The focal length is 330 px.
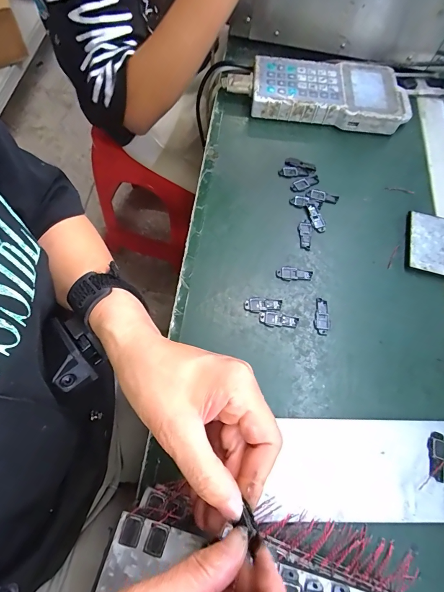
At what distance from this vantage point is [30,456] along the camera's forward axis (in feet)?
0.761

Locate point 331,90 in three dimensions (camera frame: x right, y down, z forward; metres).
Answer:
(0.148, -0.277, 0.449)

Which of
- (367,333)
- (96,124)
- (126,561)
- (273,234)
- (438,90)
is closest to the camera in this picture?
(126,561)

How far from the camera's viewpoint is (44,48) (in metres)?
1.354

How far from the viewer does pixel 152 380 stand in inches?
7.97

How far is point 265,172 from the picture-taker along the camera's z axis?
0.428m

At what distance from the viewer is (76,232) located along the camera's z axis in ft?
0.998

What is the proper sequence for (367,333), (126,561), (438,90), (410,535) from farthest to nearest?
1. (438,90)
2. (367,333)
3. (410,535)
4. (126,561)

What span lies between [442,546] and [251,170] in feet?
1.391

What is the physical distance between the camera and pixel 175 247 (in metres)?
0.995

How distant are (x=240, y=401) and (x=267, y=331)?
156mm

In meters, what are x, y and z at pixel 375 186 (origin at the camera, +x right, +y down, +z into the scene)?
(0.196, -0.139, 0.426)

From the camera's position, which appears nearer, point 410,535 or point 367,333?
point 410,535

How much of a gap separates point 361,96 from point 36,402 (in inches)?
20.36

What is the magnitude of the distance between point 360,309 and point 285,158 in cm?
21.8

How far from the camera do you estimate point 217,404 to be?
198mm

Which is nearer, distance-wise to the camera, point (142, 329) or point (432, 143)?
point (142, 329)

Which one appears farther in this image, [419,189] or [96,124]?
[96,124]

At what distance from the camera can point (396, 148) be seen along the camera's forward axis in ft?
1.514

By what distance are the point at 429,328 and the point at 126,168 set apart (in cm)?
75.2

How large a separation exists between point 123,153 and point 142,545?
0.769 metres

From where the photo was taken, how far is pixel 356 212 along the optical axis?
1.350 ft

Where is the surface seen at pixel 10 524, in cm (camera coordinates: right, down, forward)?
(-14.5, 15.6, 22.8)
